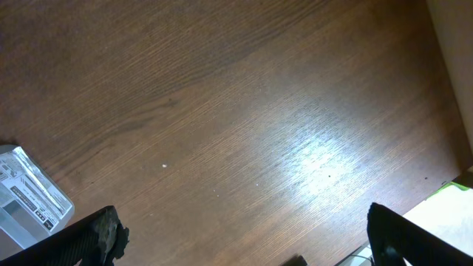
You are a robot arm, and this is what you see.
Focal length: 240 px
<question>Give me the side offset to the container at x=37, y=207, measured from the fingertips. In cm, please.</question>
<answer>It comes to 20.2 cm to the left.</answer>
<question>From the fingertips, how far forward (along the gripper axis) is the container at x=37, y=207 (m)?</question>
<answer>0.115 m in the pointing direction.</answer>
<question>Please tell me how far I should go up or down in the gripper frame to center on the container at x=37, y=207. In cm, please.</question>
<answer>Shift 9.9 cm down.</answer>
